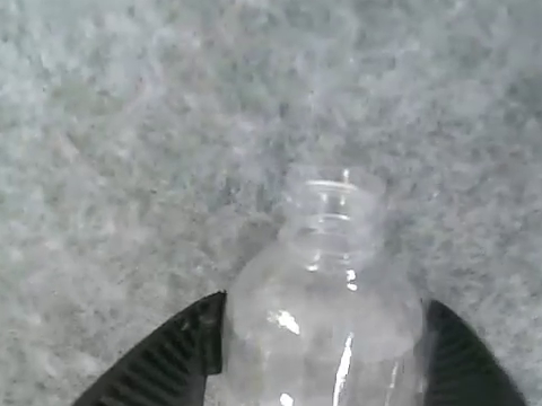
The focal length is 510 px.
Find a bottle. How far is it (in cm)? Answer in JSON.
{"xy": [324, 334], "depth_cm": 12.0}
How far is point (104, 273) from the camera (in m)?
0.12
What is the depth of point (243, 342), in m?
0.12
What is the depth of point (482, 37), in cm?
10.4
